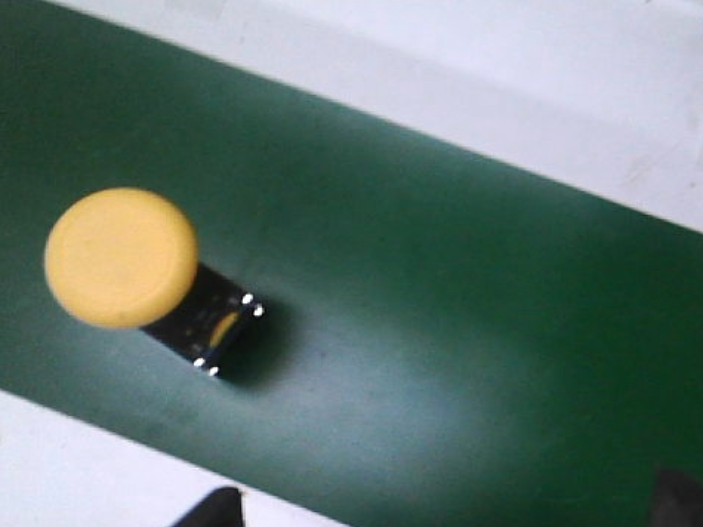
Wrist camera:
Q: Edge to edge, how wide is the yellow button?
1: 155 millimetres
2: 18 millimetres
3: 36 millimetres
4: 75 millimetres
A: 3: 36 millimetres
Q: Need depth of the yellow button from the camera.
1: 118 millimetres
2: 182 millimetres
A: 2: 182 millimetres
